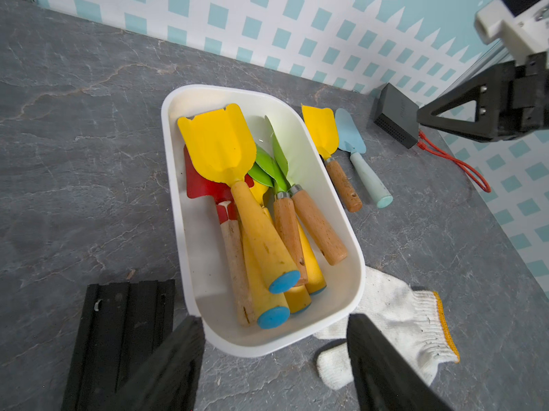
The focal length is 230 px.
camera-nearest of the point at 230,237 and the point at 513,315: The point at 230,237.
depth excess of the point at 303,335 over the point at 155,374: 10 cm.
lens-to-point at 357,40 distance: 47 cm.
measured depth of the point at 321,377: 22 cm.
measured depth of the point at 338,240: 23 cm.
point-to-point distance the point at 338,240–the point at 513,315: 40 cm.
